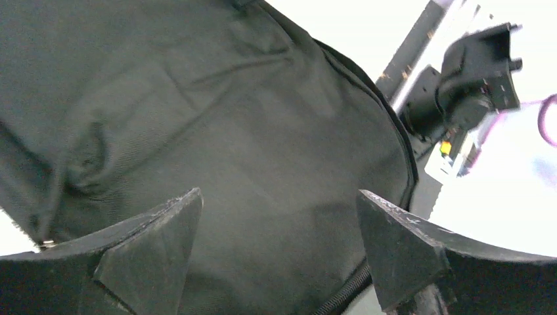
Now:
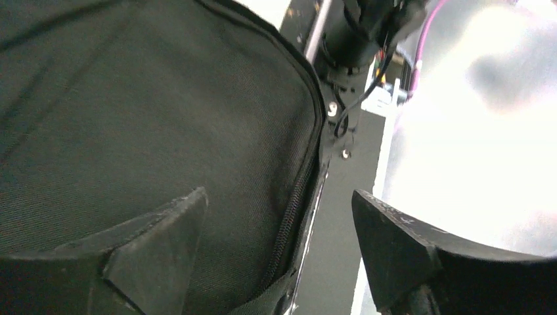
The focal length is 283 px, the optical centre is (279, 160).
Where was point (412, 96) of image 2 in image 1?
[470, 172]
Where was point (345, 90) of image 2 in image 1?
[417, 153]
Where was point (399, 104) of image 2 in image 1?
[458, 175]
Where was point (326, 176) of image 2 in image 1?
hidden
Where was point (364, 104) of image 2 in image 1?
[427, 169]
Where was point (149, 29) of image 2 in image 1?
[291, 71]
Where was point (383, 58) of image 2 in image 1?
[452, 135]
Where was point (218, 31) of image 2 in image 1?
[337, 84]
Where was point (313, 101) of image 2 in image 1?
[405, 158]
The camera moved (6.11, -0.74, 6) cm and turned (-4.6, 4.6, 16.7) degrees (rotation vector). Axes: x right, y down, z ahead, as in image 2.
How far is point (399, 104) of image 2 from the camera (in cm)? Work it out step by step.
Same point in image 1: (458, 175)
Lens distortion: small
Without the rotation = (458, 175) rotated by (4.6, -4.6, -16.7) degrees = (423, 106)
Shift in x = 423 - 399 = 24 px
Pixels from centre = 423 - 279 = 144 px
Depth = (focal length * move right - pixels from centre * move ahead) / shift = (283 * 6.11 - 144 * 6) / 24 = (1729.13 - 864) / 24 = 865.13 / 24 = 36.0 cm
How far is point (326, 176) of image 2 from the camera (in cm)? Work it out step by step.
Same point in image 1: hidden, so can't triangulate
Depth by eye ~ 30.4 cm
